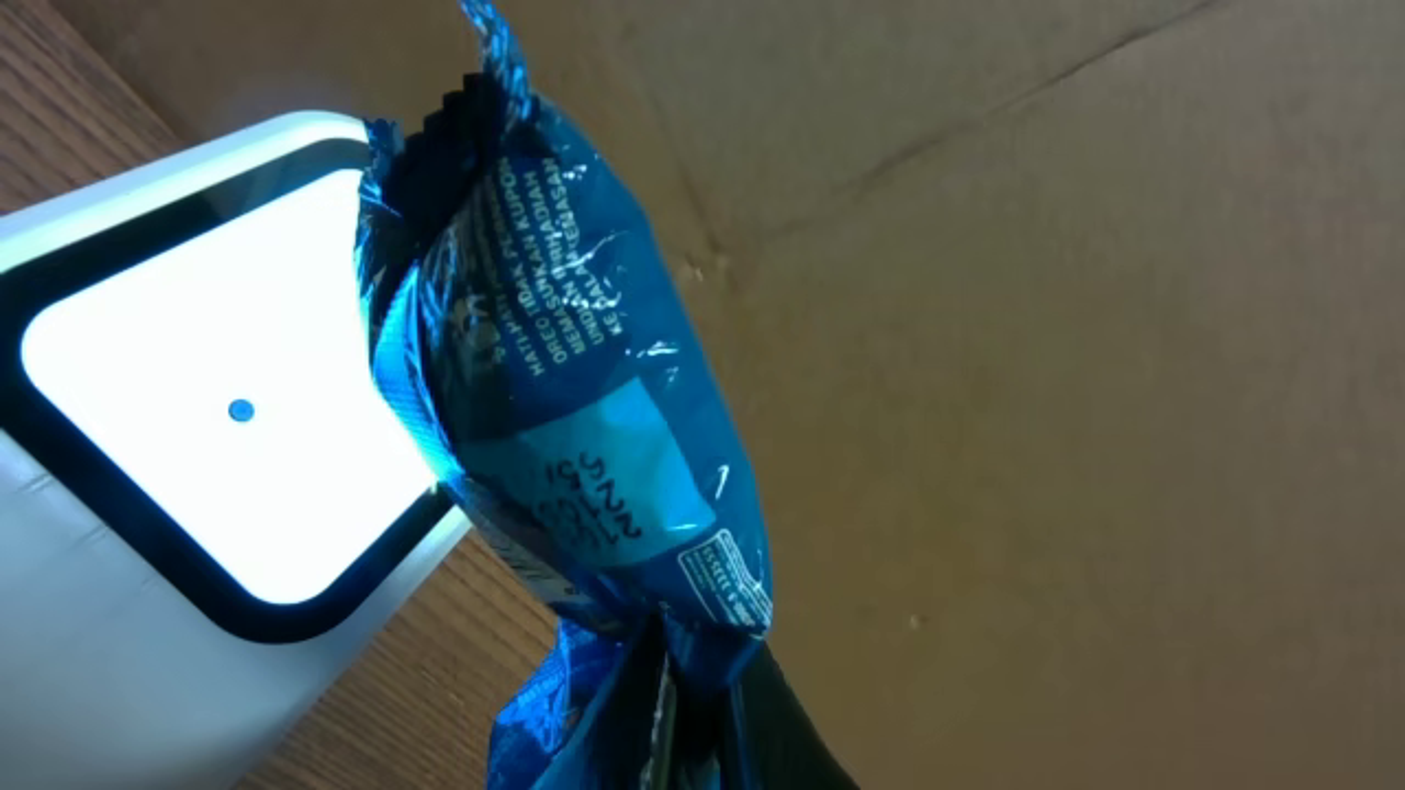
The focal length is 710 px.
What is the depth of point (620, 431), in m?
0.07
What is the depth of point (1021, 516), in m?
0.29
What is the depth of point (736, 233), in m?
0.23
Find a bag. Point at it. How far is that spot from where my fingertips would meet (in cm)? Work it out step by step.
Where the fingertips would meet: at (694, 653), depth ≈ 9.5 cm
Bag: at (543, 380), depth ≈ 7.3 cm
Forward = object depth − fingertip depth = 7.3 − 9.5 = -2.2 cm
Right of the fingertips ≈ -1.5 cm
Down from the fingertips ≈ -3.6 cm
Straight-line distance = √(forward² + right² + down²) = √((-2.2)² + (-1.5)² + (-3.6)²) = 4.5 cm
